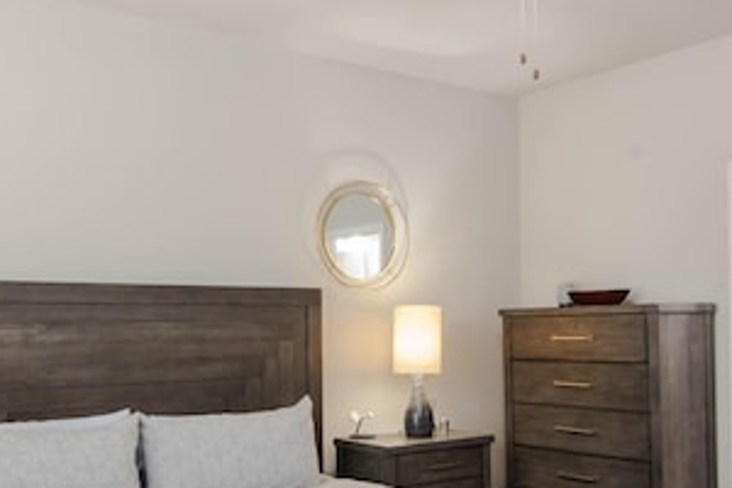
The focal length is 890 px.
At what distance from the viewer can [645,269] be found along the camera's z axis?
4757 mm

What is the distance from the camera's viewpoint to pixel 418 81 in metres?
5.01

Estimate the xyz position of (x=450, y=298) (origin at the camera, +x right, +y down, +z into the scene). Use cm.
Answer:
(47, 32, 503)

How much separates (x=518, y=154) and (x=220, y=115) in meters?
2.02

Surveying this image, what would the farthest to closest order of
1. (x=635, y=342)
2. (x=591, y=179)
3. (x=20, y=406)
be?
(x=591, y=179)
(x=635, y=342)
(x=20, y=406)

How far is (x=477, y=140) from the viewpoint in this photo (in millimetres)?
5274

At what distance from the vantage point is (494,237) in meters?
5.28

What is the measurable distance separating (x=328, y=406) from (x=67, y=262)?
1481 millimetres

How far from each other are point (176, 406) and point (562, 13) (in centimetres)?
240

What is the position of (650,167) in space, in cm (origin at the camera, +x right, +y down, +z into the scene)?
(148, -39, 478)

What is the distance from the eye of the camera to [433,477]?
420 cm

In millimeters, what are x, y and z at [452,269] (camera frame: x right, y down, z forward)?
(487, 152, 5061)

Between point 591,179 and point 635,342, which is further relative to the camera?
point 591,179

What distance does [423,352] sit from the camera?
4.40m

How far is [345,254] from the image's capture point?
4.60 meters

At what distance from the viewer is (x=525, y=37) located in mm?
4366

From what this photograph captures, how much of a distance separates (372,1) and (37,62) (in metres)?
1.40

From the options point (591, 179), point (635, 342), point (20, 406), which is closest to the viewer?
point (20, 406)

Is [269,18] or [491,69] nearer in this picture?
[269,18]

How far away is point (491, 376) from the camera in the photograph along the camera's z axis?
17.0 ft

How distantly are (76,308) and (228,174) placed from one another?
998mm

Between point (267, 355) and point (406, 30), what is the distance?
1.62 m
